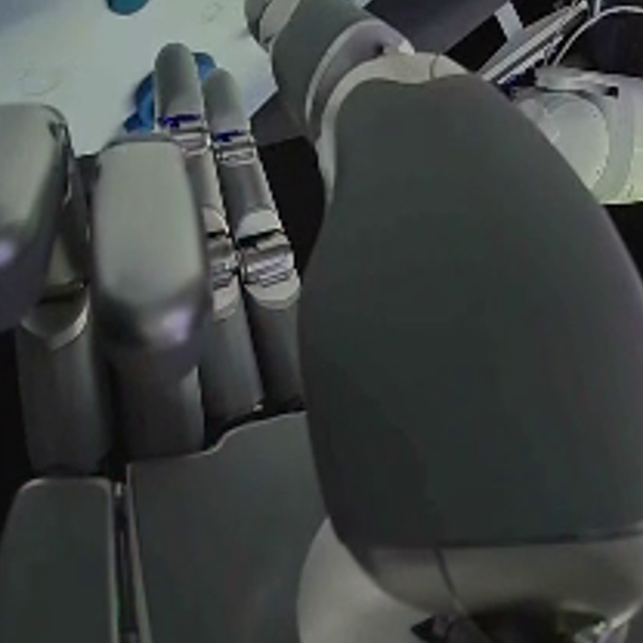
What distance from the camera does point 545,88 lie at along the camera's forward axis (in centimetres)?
31.6

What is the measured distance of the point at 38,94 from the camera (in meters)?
0.181

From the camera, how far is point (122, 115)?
256mm

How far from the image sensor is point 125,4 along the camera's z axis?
0.324 ft

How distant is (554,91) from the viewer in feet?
1.026

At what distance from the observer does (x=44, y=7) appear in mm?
134

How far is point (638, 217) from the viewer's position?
8.246 feet

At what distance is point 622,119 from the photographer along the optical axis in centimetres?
30.5
